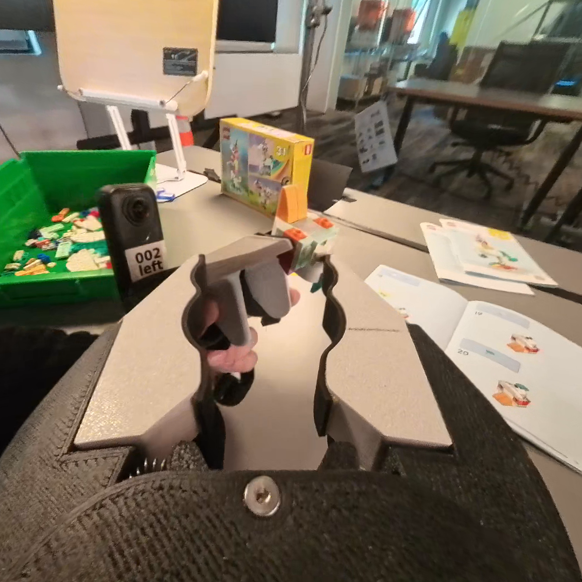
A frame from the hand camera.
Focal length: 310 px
- real distance the spot at (46,177) to the spot at (55,141): 264.1cm.
- real distance the spot at (319,400) to the spot at (579,222): 310.4cm.
- real distance the spot at (34,282) to the spot at (232,270): 28.5cm.
- the spot at (158,434) z distance from camera: 6.3cm.
